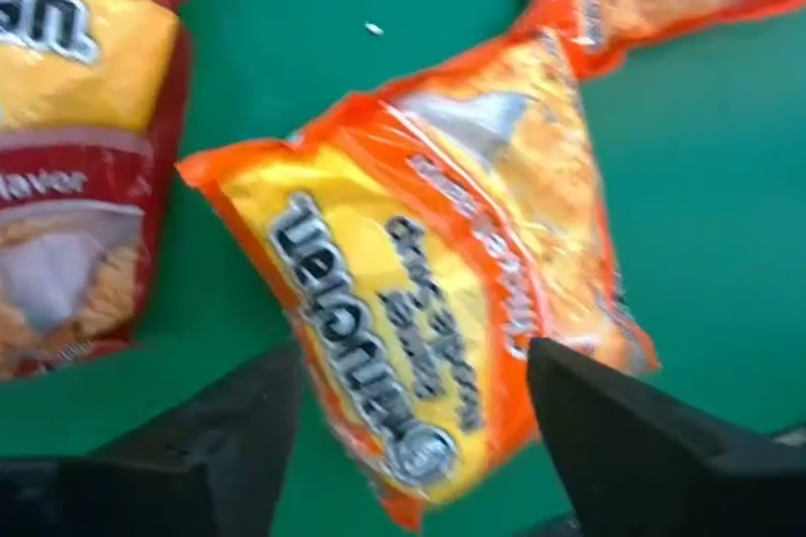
Should you shift left or right to be lined up with the red packet @ (18, 194)? Left
How much should the hand move in the plane at right angles to the fingers to point right at the orange packet @ (436, 299)? Use mm. A rough figure will do. Write numbers in words. Right seven millimetres; up four millimetres
How far is the red packet @ (18, 194) from the tool's pointing line, up or down, in the wrist camera image? Use mm. A rough figure will do. Write numbers in words. Up thirty-four millimetres
Tell me how much farther the gripper must advance to line up with the red packet @ (18, 194). Use mm. A rough figure will do. Write numbers in words. Nineteen millimetres
